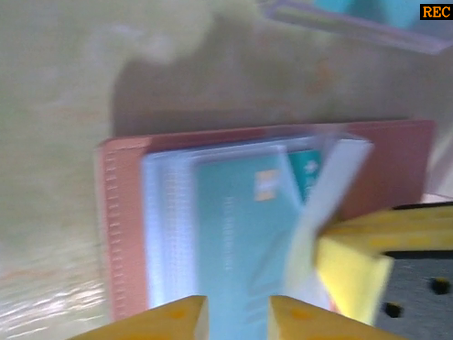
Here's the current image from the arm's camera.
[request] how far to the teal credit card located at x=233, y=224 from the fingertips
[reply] 32 millimeters.
